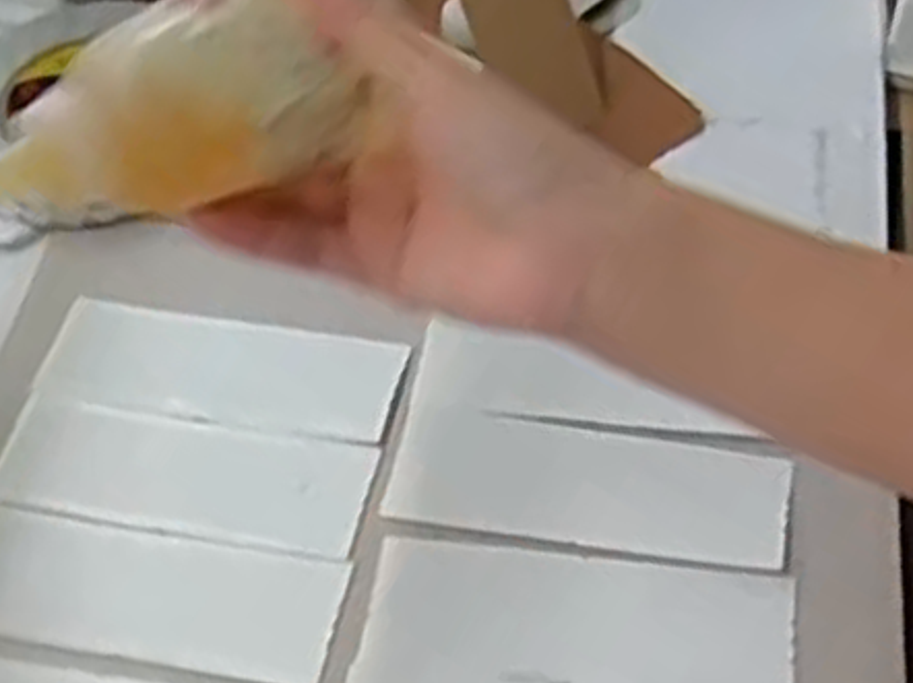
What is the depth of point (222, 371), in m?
0.573
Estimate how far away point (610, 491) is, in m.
0.518
